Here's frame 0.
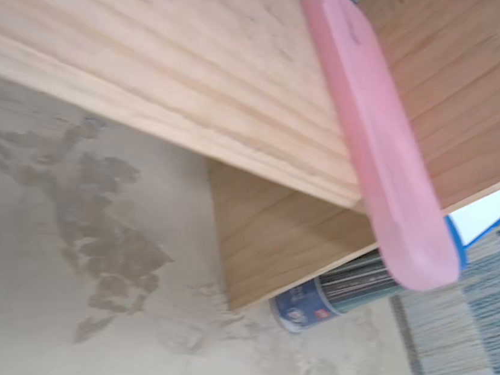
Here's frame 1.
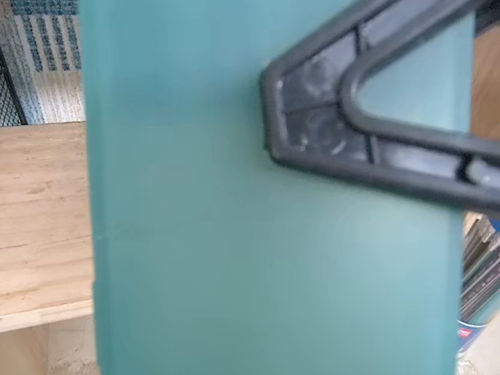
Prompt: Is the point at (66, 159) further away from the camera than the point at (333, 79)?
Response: Yes

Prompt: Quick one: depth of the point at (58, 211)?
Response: 300 millimetres

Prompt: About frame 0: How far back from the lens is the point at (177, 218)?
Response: 422 millimetres

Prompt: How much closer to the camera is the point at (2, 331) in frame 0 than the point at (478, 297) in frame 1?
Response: 140 millimetres

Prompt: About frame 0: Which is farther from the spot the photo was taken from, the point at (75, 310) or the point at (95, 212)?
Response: The point at (95, 212)

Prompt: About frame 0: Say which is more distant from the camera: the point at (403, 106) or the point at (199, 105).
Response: The point at (403, 106)

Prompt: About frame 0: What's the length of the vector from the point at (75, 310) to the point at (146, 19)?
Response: 225 millimetres

